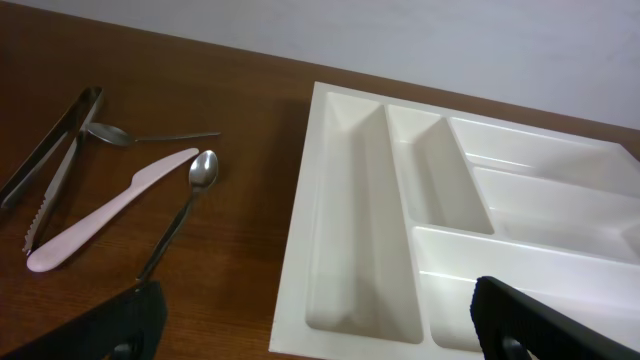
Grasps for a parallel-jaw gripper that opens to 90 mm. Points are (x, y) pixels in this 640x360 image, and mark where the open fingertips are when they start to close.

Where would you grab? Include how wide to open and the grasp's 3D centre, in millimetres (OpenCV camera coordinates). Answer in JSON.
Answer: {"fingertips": [[181, 171], [227, 179]], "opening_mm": 45, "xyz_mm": [-114, -6, 317]}

